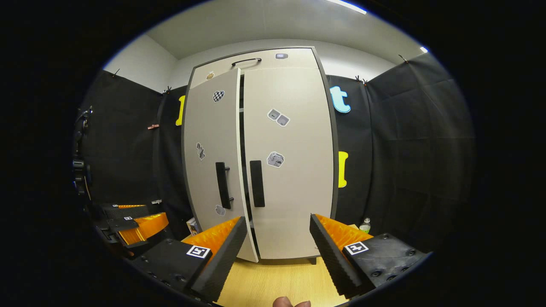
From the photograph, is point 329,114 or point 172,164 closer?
point 329,114

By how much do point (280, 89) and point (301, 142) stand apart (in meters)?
0.197

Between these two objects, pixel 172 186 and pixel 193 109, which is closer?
pixel 193 109

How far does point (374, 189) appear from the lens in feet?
3.008

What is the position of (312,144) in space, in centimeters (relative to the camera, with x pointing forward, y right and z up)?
(37.5, 10.9, 4.0)

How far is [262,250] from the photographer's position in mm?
390

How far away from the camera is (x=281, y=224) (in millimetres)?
384

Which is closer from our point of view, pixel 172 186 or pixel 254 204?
pixel 254 204

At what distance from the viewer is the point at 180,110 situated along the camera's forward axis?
0.916m

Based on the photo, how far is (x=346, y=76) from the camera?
0.990 metres

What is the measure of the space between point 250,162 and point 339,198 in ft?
3.113

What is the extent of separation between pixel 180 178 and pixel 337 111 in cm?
142.4

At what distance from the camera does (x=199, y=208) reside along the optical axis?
1.301 ft

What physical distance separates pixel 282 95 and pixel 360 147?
92.6 centimetres

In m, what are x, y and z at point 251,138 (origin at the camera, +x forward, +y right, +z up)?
(0.375, -0.061, 0.057)

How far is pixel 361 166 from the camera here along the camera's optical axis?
0.980m

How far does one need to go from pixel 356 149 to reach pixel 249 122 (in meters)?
0.962

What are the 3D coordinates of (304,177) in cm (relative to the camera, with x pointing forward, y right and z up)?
(37.8, 8.8, -6.7)

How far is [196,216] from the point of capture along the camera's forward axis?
0.412 meters

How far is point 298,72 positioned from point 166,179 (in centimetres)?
122.5

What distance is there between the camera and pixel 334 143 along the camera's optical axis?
0.376 metres
